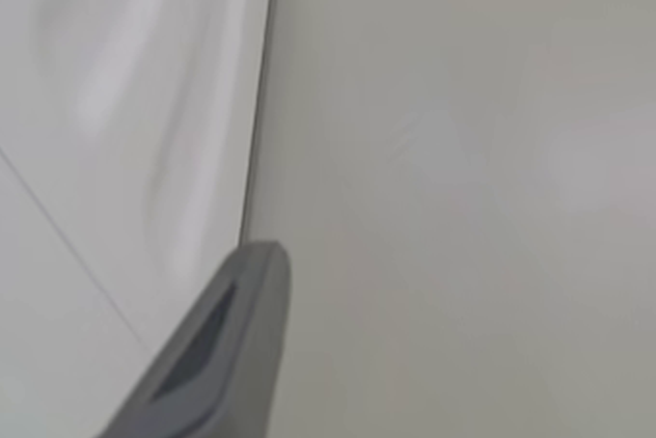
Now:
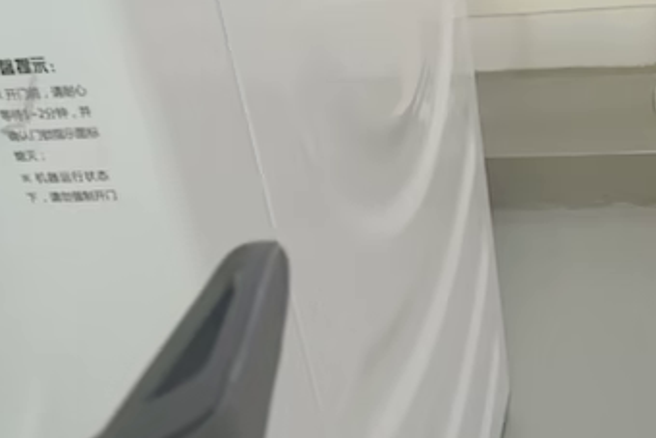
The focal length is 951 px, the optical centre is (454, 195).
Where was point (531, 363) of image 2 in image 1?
out of view
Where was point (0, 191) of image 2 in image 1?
out of view
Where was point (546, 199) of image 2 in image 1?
out of view
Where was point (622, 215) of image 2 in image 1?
out of view
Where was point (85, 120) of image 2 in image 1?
out of view
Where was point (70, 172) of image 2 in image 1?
out of view
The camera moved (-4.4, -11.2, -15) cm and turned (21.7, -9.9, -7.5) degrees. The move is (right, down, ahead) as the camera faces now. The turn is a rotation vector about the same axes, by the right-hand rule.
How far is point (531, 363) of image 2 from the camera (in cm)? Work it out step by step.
Same point in image 1: out of view, so can't triangulate
Depth ~ 91.0 cm
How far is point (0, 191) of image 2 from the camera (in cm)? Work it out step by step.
Same point in image 1: out of view, so can't triangulate
Depth ~ 27.7 cm
